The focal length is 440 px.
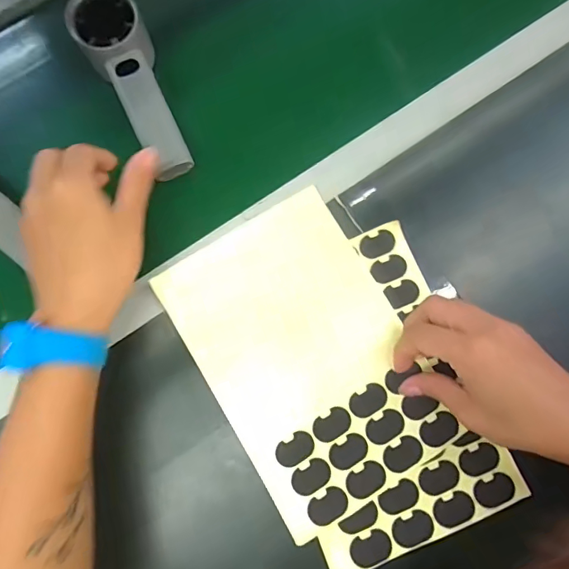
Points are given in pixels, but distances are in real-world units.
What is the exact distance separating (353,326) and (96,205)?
199mm

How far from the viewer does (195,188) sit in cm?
47.7

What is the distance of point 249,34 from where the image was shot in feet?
1.456

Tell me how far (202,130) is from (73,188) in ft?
0.760

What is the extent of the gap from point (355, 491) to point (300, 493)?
0.128 feet

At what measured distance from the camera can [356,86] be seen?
1.366 feet

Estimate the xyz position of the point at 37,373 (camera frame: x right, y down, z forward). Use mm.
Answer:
(-138, 49, 246)

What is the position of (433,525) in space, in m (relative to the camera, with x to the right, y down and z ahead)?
(0.104, 0.168, 0.306)

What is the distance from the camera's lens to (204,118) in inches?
18.27

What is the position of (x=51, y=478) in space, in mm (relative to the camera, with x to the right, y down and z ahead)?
(-125, 104, 235)

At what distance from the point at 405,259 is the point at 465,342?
0.100m

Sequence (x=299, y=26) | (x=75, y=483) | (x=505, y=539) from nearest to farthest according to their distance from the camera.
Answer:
(x=75, y=483) → (x=505, y=539) → (x=299, y=26)

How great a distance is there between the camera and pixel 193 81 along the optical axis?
17.94 inches

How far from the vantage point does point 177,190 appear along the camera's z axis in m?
0.472

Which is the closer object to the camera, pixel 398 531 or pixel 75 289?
pixel 75 289

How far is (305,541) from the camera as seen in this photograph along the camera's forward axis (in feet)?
0.994

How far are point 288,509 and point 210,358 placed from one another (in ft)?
0.395

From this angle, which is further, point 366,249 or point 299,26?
point 299,26

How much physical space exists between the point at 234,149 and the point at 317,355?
0.832ft

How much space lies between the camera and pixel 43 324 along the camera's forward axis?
25.1 cm

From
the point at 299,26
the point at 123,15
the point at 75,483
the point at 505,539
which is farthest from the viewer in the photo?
the point at 299,26

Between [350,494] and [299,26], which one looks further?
[299,26]

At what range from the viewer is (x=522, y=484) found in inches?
12.30
